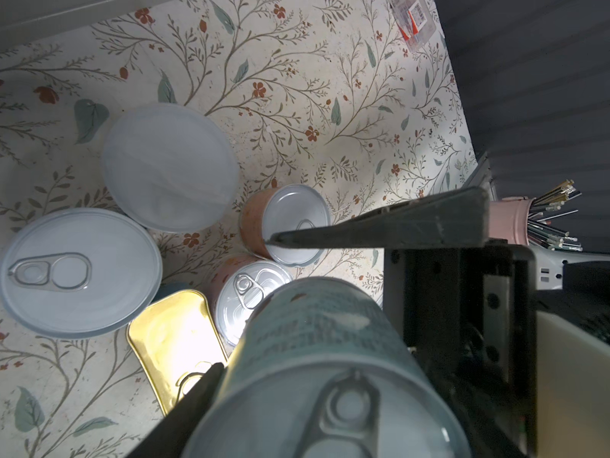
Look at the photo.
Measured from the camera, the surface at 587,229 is 520 mm away.
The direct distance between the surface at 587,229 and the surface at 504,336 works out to 688 mm.
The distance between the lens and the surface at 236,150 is 272 mm.
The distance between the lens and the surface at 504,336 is 99 mm.
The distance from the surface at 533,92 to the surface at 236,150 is 568 mm.
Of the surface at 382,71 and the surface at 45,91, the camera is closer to the surface at 45,91.
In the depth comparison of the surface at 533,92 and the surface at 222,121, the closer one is the surface at 222,121.
